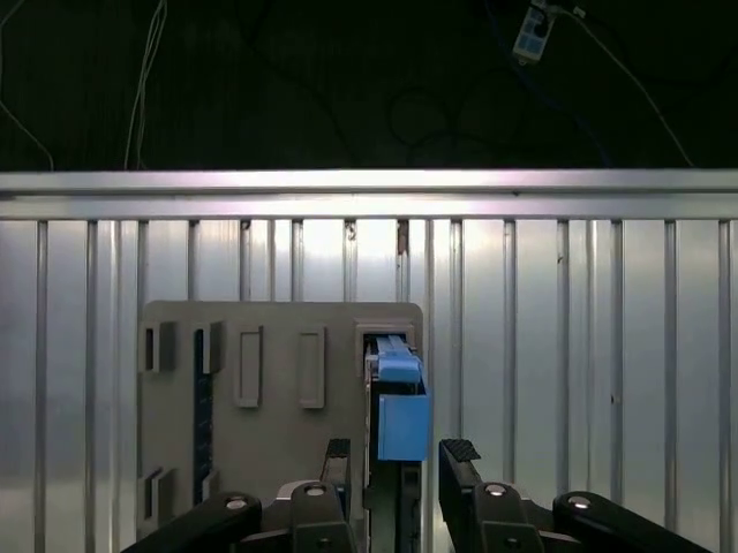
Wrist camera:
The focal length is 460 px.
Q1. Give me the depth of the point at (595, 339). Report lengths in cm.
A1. ~34.0 cm.

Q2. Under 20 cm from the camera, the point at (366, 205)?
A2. No.

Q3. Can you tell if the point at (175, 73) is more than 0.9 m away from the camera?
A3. Yes.

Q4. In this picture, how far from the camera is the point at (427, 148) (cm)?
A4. ~117.4 cm.

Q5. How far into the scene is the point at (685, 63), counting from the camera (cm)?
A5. ~116.3 cm.

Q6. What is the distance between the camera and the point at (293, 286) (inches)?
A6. ~13.7 in.

